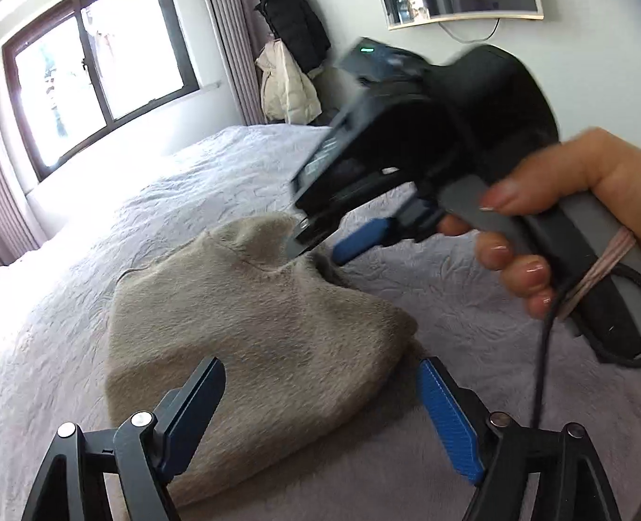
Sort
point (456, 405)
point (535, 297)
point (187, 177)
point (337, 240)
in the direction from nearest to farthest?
1. point (456, 405)
2. point (535, 297)
3. point (337, 240)
4. point (187, 177)

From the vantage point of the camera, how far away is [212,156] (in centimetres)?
87.6

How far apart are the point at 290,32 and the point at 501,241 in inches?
71.60

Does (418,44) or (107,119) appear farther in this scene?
(107,119)

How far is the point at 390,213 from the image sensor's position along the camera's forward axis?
289 millimetres

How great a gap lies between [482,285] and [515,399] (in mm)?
88

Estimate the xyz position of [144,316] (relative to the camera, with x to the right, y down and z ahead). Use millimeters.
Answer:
(-149, 45, 209)

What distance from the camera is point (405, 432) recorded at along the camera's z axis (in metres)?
0.126

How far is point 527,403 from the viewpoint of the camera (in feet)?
0.375

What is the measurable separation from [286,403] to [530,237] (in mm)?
142

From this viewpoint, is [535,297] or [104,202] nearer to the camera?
[535,297]

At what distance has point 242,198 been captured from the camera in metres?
0.445

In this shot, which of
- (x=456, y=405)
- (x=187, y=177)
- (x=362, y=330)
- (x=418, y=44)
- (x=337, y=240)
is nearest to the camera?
(x=456, y=405)

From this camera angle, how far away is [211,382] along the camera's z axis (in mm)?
100

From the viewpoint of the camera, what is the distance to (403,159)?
0.110m

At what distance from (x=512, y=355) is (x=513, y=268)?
0.232 ft

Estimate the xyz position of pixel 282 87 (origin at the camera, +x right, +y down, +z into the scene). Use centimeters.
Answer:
(-22.1, -103.9, 150.0)

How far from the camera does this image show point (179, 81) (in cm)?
156.9

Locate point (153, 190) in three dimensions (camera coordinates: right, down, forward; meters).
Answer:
(-0.496, -0.218, 0.744)

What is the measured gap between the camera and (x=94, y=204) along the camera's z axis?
1142 millimetres

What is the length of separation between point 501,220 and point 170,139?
1964 millimetres

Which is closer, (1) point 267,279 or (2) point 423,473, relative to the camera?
(2) point 423,473

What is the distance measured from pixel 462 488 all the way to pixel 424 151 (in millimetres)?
153
